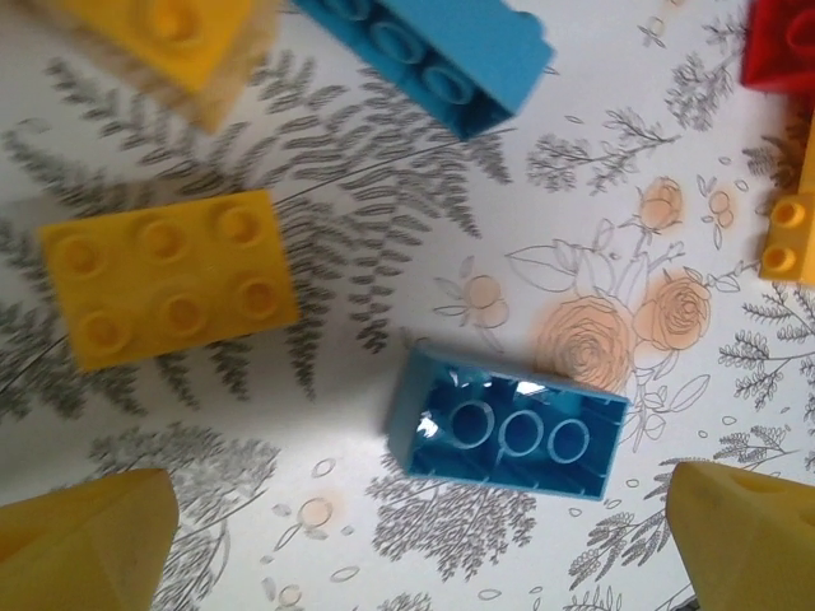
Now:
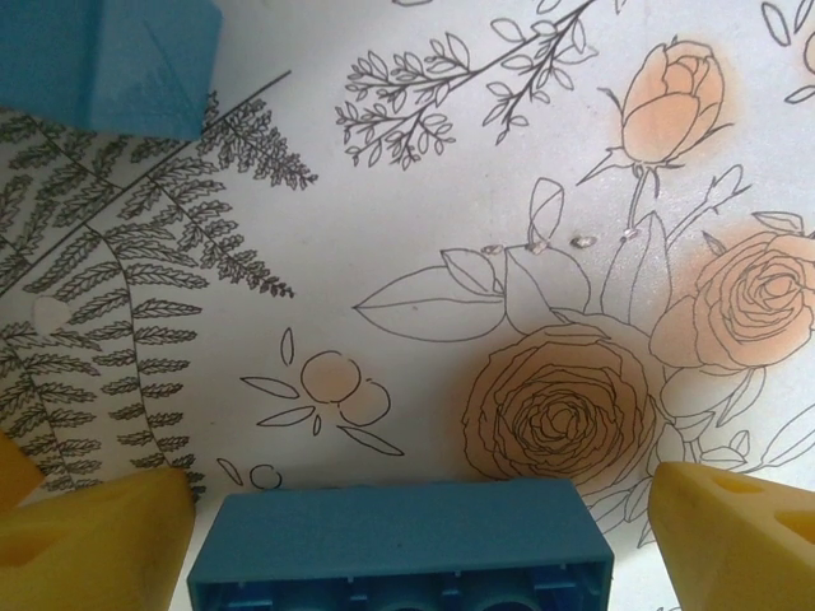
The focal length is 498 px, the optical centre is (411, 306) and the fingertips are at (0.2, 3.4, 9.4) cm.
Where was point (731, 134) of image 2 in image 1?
[680, 226]
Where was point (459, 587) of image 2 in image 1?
[551, 403]
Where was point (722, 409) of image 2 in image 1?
[657, 369]
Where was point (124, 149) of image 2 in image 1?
[427, 133]
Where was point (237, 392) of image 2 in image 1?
[429, 286]
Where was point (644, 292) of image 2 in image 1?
[635, 291]
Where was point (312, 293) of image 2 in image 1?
[489, 240]
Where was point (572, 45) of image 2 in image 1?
[630, 164]
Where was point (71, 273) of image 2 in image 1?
[369, 185]
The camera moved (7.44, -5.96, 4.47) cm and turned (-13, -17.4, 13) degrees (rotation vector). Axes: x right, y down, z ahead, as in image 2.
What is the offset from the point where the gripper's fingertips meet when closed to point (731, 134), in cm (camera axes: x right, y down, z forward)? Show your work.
In image 1: (680, 226)
Lens distortion: small
With the camera's turn undone = (680, 226) rotated by (13, 17.4, -13) degrees = (911, -41)
Shift in x = 911 - 731 = 180 px
Pixels from centre = 911 - 411 = 500 px
Depth = (focal length * move right - pixels from centre * move ahead) / shift = (498 * 7.44 - 500 * 4.47) / 180 = (3705.12 - 2235) / 180 = 1470.12 / 180 = 8.2 cm
Right of the camera = (x - centre x) * depth / focal length = (731 - 411) * 8.2 / 498 = 5.3 cm
Down from the camera = (y - centre y) * depth / focal length = (134 - 306) * 8.2 / 498 = -2.8 cm
Offset = (right, down, depth) - fingertips = (5.3, -2.8, 8.2) - (0.2, 3.4, 9.4) = (5.1, -6.2, -1.2) cm
Is that point where the fingertips would close? no
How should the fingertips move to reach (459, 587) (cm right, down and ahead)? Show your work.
In image 1: (551, 403)
Lens distortion: small
With the camera's turn undone = (551, 403) rotated by (13, 17.4, -13) degrees = (740, 237)
Shift in y = 237 - 587 = -350 px
Pixels from centre = 237 - 306 = -69 px
Depth = (focal length * move down - pixels from centre * move ahead) / shift = (498 * (-5.96) - (-69) * 4.47) / (-350) = (-2968.08 - (-308.43)) / (-350) = -2659.65 / (-350) = 7.6 cm
Right of the camera = (x - centre x) * depth / focal length = (459 - 411) * 7.6 / 498 = 0.7 cm
Down from the camera = (y - centre y) * depth / focal length = (587 - 306) * 7.6 / 498 = 4.3 cm
Offset = (right, down, depth) - fingertips = (0.7, 4.3, 7.6) - (0.2, 3.4, 9.4) = (0.5, 0.9, -1.8) cm
Is that point where the fingertips would close? yes
